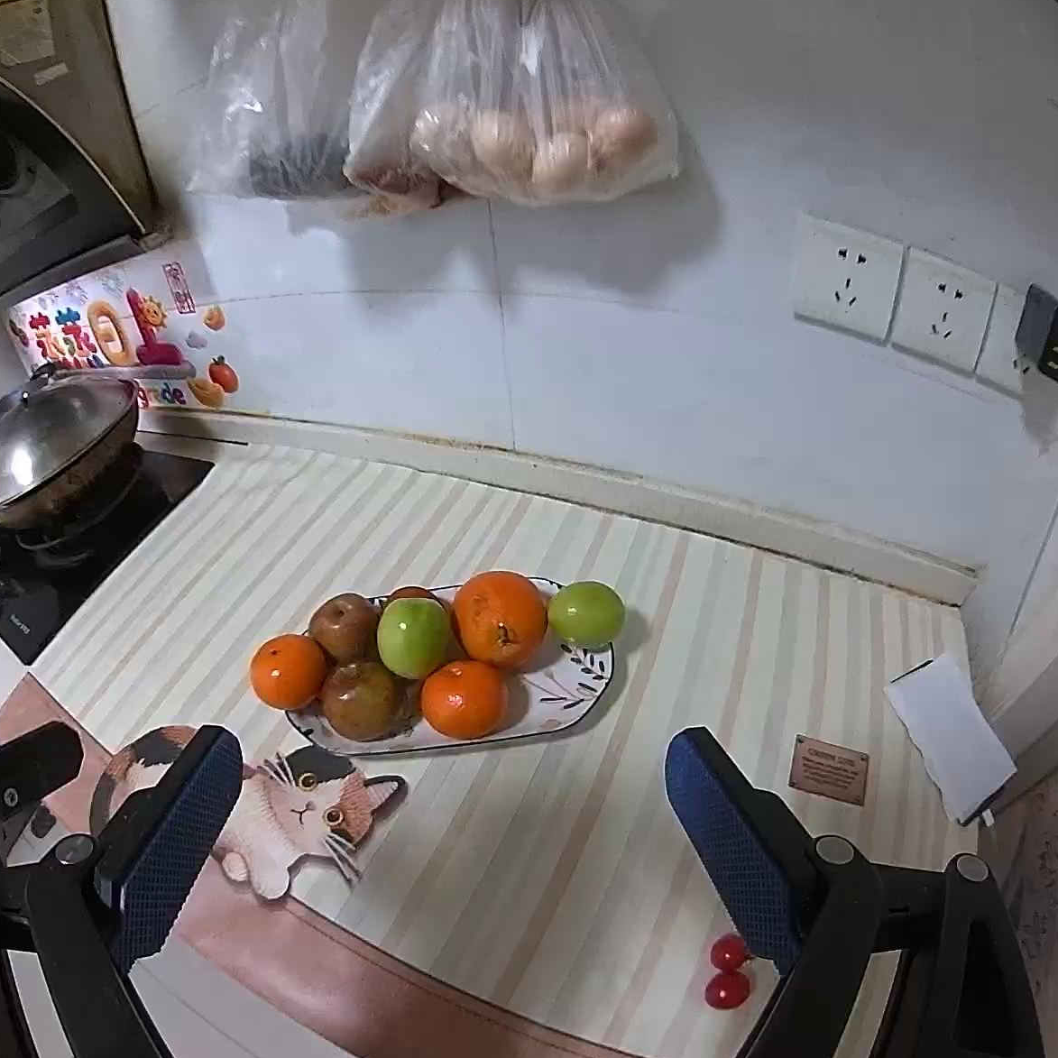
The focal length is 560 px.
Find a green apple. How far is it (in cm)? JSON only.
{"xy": [588, 613], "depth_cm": 41.1}
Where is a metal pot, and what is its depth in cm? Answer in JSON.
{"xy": [67, 430], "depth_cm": 57.7}
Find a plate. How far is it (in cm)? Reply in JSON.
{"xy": [568, 679], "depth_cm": 44.5}
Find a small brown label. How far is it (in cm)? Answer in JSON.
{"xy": [823, 768], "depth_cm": 35.7}
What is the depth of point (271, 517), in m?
0.66
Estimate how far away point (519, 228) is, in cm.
41.7
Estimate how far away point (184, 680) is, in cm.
50.6
